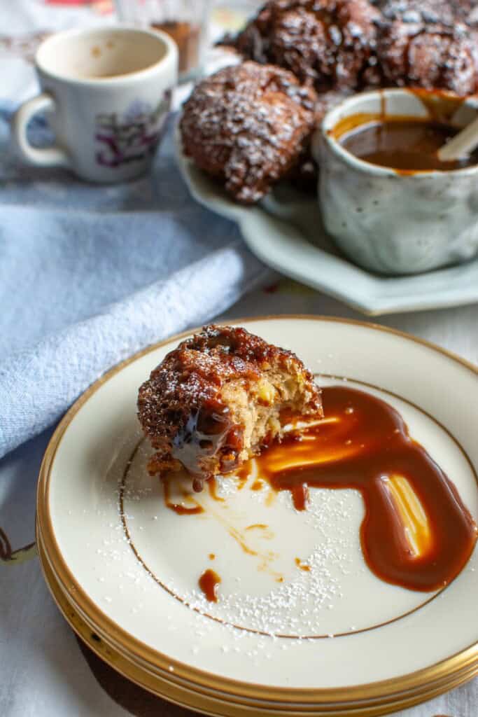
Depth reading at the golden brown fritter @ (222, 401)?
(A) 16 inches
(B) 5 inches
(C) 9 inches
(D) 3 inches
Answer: (A) 16 inches
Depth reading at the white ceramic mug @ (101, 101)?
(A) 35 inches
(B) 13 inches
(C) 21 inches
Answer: (C) 21 inches
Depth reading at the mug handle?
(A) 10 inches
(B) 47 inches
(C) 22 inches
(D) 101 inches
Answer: (C) 22 inches
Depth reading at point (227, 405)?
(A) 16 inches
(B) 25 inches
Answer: (A) 16 inches
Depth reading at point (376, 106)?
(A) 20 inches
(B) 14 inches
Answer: (A) 20 inches
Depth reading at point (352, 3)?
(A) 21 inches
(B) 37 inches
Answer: (A) 21 inches
